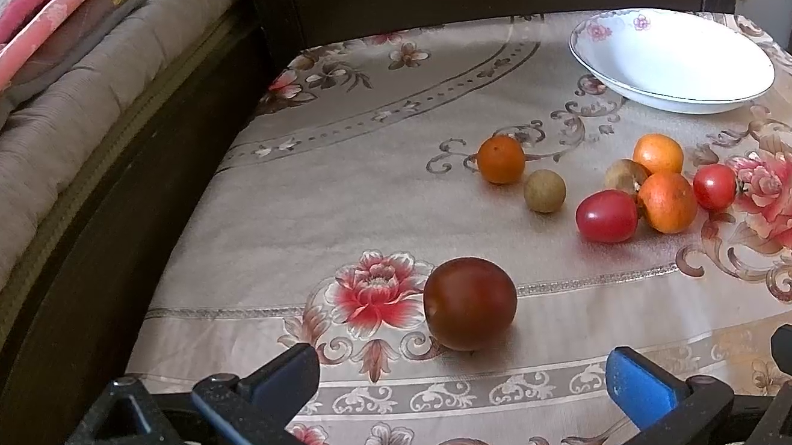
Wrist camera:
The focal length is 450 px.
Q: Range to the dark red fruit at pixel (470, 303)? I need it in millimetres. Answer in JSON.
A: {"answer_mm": 189}
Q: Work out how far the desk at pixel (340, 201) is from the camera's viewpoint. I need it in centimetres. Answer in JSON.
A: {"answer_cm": 29.0}
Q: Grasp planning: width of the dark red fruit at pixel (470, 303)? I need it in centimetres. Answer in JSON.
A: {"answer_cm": 4.1}
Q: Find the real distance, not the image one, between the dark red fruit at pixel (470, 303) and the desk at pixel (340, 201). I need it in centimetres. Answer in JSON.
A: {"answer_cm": 14.3}
